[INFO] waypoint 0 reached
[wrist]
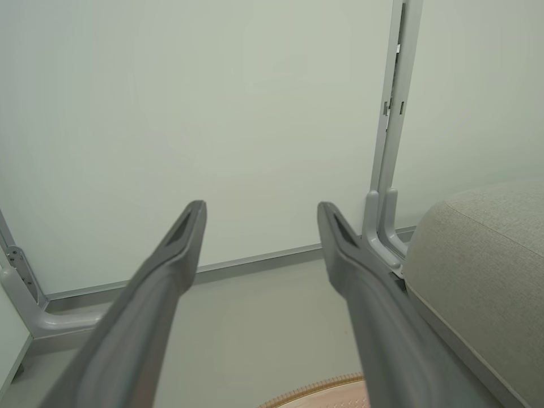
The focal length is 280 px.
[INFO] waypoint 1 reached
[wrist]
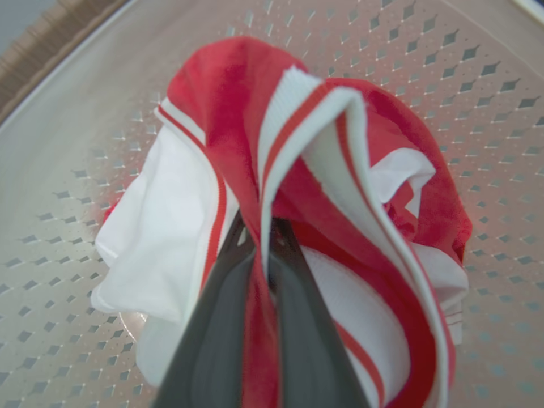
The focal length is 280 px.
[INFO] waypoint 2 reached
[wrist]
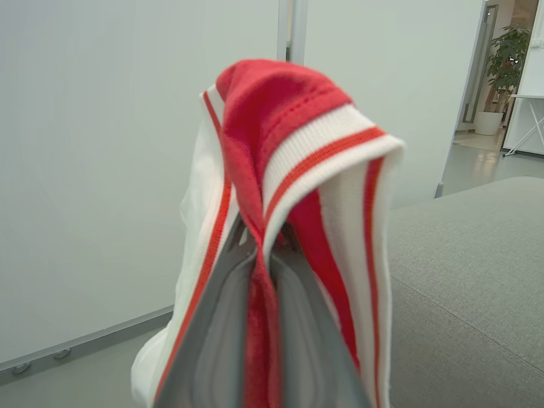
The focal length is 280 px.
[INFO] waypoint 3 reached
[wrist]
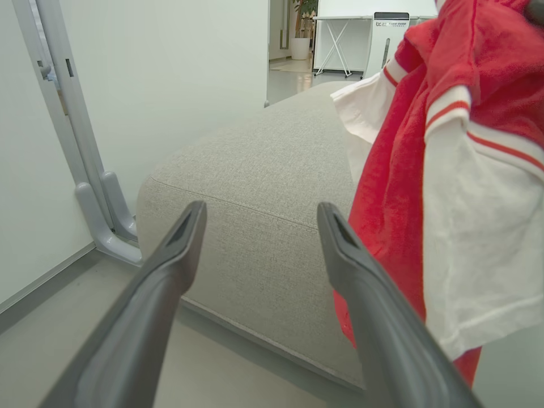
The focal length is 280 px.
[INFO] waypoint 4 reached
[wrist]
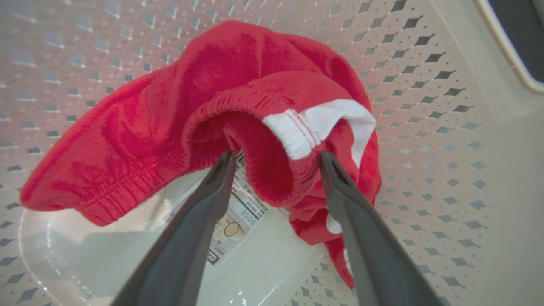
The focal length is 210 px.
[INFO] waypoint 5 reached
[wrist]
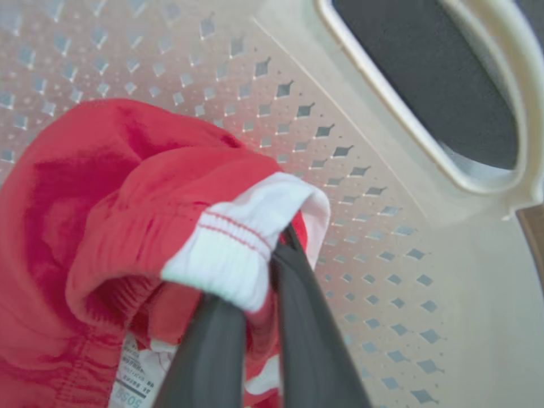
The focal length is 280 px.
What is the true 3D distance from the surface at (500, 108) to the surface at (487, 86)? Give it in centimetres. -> About 2 cm
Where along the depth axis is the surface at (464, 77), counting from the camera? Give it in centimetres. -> About 22 cm
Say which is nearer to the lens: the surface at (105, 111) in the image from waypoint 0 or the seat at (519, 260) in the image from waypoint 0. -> The seat at (519, 260) in the image from waypoint 0
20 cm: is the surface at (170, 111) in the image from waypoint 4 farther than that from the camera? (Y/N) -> N
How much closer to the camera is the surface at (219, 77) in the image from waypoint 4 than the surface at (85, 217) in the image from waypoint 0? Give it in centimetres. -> 48 cm
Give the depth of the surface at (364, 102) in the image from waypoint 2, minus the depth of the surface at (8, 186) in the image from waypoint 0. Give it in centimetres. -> 34 cm
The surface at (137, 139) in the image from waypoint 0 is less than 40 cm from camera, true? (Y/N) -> N
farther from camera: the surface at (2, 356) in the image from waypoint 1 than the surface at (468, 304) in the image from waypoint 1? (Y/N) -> N
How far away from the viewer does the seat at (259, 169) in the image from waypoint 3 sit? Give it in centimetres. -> About 42 cm
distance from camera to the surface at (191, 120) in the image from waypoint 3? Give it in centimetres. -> About 89 cm
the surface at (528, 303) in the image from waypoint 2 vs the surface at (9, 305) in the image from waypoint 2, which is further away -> The surface at (9, 305) in the image from waypoint 2
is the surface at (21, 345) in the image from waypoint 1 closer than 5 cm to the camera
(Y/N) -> N
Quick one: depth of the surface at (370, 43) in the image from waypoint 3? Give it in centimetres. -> About 266 cm
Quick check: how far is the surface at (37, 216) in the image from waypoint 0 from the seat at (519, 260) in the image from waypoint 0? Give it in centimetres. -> About 92 cm
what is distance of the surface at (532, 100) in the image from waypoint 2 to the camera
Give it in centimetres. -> About 284 cm
